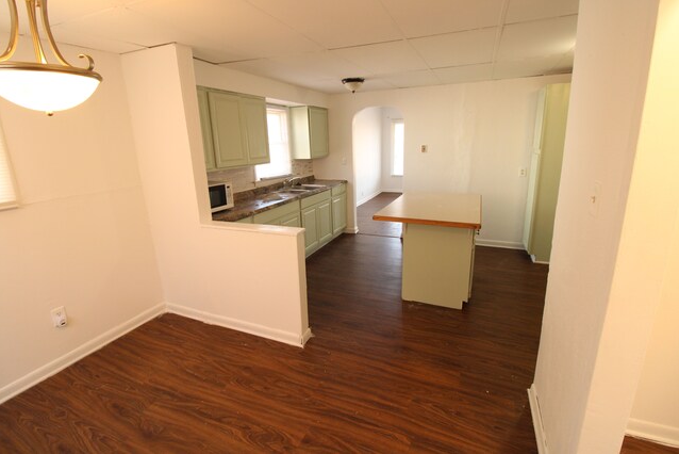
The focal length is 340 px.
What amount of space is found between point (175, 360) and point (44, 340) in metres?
0.87

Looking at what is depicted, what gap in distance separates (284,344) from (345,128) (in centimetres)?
367

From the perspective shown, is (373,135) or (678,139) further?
(373,135)

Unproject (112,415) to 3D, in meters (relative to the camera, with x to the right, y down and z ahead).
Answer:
(-1.36, 1.13, 2.03)

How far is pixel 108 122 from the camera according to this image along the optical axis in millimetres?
2608

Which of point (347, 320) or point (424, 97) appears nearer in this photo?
point (347, 320)

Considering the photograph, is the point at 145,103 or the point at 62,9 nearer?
the point at 62,9

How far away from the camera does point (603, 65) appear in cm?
121

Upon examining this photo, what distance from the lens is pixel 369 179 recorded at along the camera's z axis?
8694 mm

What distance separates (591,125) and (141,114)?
9.81 ft

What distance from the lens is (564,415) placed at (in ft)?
4.67

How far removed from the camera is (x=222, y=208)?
11.2 ft

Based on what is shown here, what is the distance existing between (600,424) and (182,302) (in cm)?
307

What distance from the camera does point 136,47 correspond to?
250cm

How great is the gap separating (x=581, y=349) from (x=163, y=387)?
2369 mm

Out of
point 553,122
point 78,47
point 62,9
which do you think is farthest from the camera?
point 553,122

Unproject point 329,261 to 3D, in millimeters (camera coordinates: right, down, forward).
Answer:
(-132, 451, 4391)

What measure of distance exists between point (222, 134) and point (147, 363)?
2069 millimetres

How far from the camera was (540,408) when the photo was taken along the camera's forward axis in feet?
6.09

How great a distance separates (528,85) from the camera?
13.9 ft

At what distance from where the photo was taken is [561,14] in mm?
2078

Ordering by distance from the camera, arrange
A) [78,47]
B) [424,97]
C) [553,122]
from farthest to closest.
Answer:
[424,97] → [553,122] → [78,47]

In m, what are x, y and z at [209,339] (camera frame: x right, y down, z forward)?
(-1.07, 0.92, 2.76)
